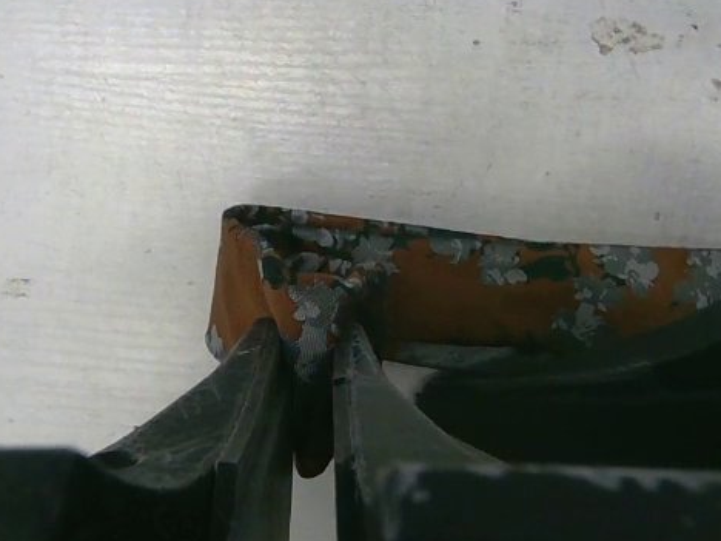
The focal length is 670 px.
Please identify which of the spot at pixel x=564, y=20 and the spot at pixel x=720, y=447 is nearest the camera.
the spot at pixel x=720, y=447
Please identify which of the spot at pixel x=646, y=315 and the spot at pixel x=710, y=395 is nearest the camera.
the spot at pixel x=710, y=395
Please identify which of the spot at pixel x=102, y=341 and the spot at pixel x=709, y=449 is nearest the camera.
the spot at pixel x=709, y=449
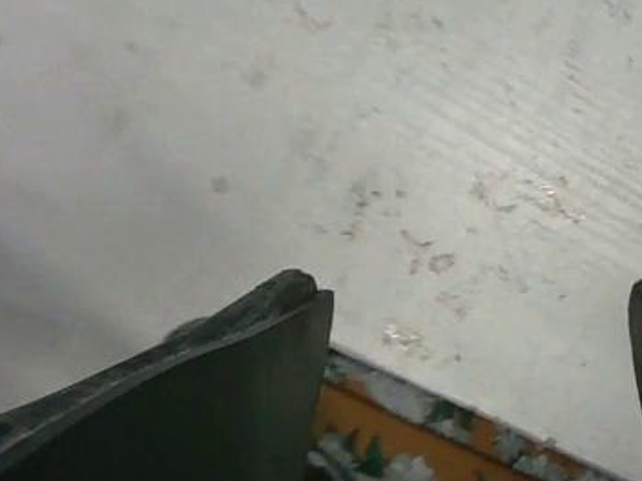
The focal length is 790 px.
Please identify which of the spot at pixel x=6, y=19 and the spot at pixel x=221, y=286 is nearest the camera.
the spot at pixel x=221, y=286
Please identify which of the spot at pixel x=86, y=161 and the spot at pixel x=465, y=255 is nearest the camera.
the spot at pixel x=465, y=255
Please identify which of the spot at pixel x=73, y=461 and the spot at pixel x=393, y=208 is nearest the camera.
the spot at pixel x=73, y=461
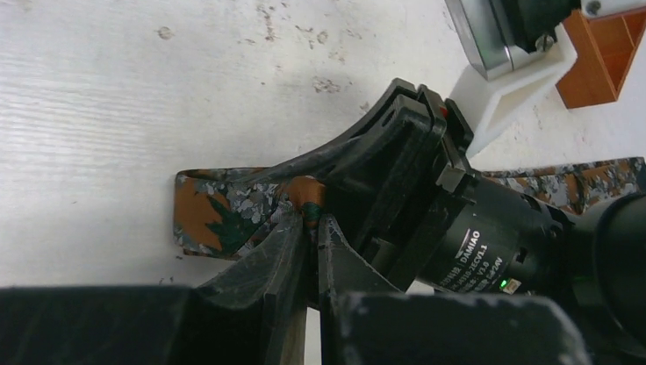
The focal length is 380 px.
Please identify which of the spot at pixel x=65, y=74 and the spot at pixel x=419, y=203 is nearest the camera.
the spot at pixel x=419, y=203
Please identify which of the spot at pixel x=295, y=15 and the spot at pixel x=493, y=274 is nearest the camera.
the spot at pixel x=493, y=274
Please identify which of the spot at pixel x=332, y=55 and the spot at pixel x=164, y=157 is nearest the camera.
the spot at pixel x=164, y=157
